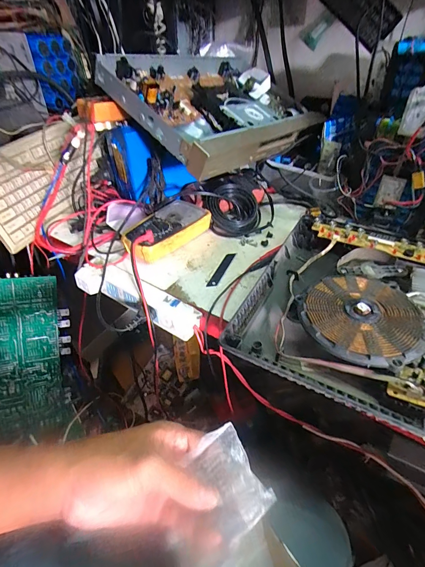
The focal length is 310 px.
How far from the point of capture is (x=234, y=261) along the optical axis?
0.54 m

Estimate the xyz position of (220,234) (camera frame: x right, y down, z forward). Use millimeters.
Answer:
(16, -95, 602)

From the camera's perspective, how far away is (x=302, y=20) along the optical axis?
670 millimetres

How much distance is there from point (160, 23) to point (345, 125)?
1.474 ft

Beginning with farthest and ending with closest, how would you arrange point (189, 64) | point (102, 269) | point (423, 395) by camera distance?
1. point (189, 64)
2. point (102, 269)
3. point (423, 395)

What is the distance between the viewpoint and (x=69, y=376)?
0.77m

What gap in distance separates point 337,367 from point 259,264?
21.8 cm

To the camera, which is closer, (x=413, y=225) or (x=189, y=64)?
(x=413, y=225)

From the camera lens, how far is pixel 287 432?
0.72 meters

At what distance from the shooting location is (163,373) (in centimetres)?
76.7

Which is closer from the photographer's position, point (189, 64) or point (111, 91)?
point (111, 91)

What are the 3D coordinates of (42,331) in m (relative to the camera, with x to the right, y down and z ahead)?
(-0.362, 0.102, 0.663)

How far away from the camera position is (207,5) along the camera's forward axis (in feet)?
2.24

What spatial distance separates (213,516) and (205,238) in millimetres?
434

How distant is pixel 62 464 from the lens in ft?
0.84

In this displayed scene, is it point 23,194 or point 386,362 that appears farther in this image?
point 23,194

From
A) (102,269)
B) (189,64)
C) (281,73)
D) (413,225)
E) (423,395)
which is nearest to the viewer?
(423,395)

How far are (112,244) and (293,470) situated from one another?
611 millimetres

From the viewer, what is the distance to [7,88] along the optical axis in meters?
0.76

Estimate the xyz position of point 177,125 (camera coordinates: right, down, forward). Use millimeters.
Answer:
(-60, -271, 534)

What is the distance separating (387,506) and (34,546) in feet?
1.86

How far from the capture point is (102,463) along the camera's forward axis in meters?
0.25

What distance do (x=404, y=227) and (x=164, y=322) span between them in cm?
47.6
